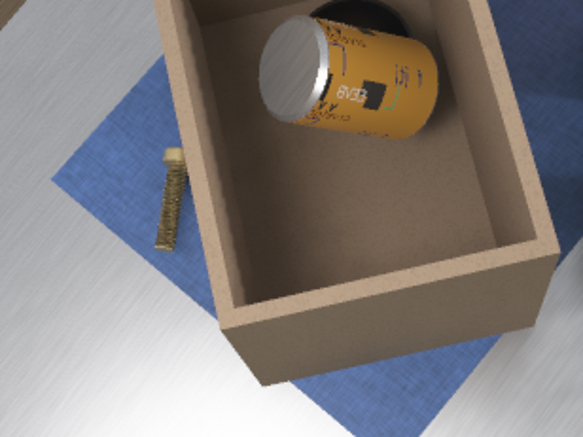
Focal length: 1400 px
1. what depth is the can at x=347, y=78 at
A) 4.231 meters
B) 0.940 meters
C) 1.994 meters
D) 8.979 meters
B
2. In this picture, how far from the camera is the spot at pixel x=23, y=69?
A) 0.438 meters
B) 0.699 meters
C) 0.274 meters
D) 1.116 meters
D
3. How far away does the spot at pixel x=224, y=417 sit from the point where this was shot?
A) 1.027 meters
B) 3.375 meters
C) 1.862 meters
A
